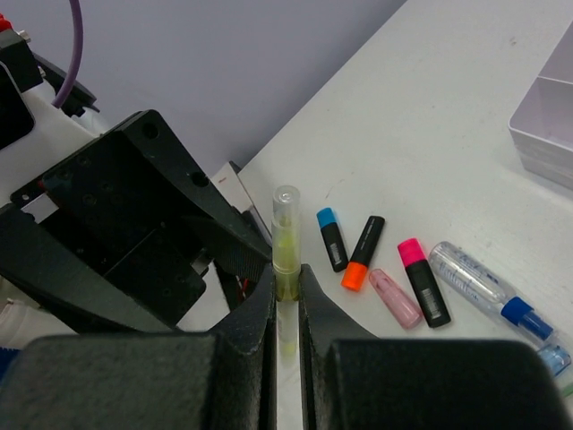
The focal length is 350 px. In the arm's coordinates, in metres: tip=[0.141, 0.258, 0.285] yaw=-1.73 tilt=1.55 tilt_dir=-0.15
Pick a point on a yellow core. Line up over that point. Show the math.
Yellow core: pixel (286, 236)
Spot straight below the gripper: (474, 387)
Offset right in the image ≈ 0.025 m, after correcting for the viewing angle (in raw pixels, the point is left of the landing spot)
Offset up in the image ≈ -0.016 m, after correcting for the viewing angle (in raw pixels, the point is above the landing spot)
Image right, in the arm's axes = (cos(yaw), sin(yaw)) = (cos(-1.73), sin(-1.73)) = (-0.159, -0.987)
Image up, in the arm's axes = (-sin(yaw), cos(yaw)) = (0.987, -0.159)
Move = offset right × image right + offset up × image up = 0.025 × (-0.159, -0.987) + (-0.016) × (0.987, -0.159) = (-0.020, -0.022) m
Target = tip + move = (0.141, 0.258) + (-0.020, -0.022) = (0.121, 0.236) m
Length of the move = √((-0.020)² + (-0.022)²) = 0.030 m
Already lined up (within 0.02 m)? 0.030 ≥ 0.02, so no
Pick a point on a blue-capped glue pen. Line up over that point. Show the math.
Blue-capped glue pen: pixel (483, 291)
Spot straight below the gripper: (474, 387)
Offset right in the image ≈ 0.040 m
Offset up in the image ≈ 0.075 m
Image right, in the arm's axes = (cos(yaw), sin(yaw)) = (cos(-1.73), sin(-1.73)) = (-0.159, -0.987)
Image up, in the arm's axes = (-sin(yaw), cos(yaw)) = (0.987, -0.159)
Move = offset right × image right + offset up × image up = 0.040 × (-0.159, -0.987) + 0.075 × (0.987, -0.159) = (0.068, -0.051) m
Target = tip + move = (0.141, 0.258) + (0.068, -0.051) = (0.209, 0.207) m
Length of the move = √(0.068² + (-0.051)²) = 0.085 m
Already lined up (within 0.02 m)? 0.085 ≥ 0.02, so no
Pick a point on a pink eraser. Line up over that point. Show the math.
Pink eraser: pixel (396, 298)
Spot straight below the gripper: (474, 387)
Offset right in the image ≈ -0.051 m
Offset up in the image ≈ 0.098 m
Image right, in the arm's axes = (cos(yaw), sin(yaw)) = (cos(-1.73), sin(-1.73)) = (-0.159, -0.987)
Image up, in the arm's axes = (-sin(yaw), cos(yaw)) = (0.987, -0.159)
Move = offset right × image right + offset up × image up = -0.051 × (-0.159, -0.987) + 0.098 × (0.987, -0.159) = (0.105, 0.035) m
Target = tip + move = (0.141, 0.258) + (0.105, 0.035) = (0.246, 0.293) m
Length of the move = √(0.105² + 0.035²) = 0.111 m
Already lined up (within 0.02 m)? 0.111 ≥ 0.02, so no
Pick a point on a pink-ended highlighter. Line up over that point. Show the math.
Pink-ended highlighter: pixel (423, 282)
Spot straight below the gripper: (474, 387)
Offset right in the image ≈ -0.016 m
Offset up in the image ≈ 0.106 m
Image right, in the arm's axes = (cos(yaw), sin(yaw)) = (cos(-1.73), sin(-1.73)) = (-0.159, -0.987)
Image up, in the arm's axes = (-sin(yaw), cos(yaw)) = (0.987, -0.159)
Move = offset right × image right + offset up × image up = -0.016 × (-0.159, -0.987) + 0.106 × (0.987, -0.159) = (0.107, -0.001) m
Target = tip + move = (0.141, 0.258) + (0.107, -0.001) = (0.248, 0.257) m
Length of the move = √(0.107² + (-0.001)²) = 0.107 m
Already lined up (within 0.02 m)? 0.107 ≥ 0.02, so no
